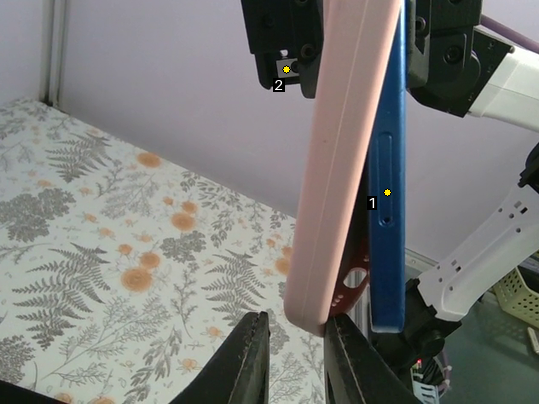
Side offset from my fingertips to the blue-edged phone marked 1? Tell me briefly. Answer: Estimate: 19 mm to the right.
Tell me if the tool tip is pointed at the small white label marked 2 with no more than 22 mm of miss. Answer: No
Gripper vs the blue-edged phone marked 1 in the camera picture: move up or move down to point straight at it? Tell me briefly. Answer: Looks like up.
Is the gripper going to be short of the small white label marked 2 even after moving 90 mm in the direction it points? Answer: Yes
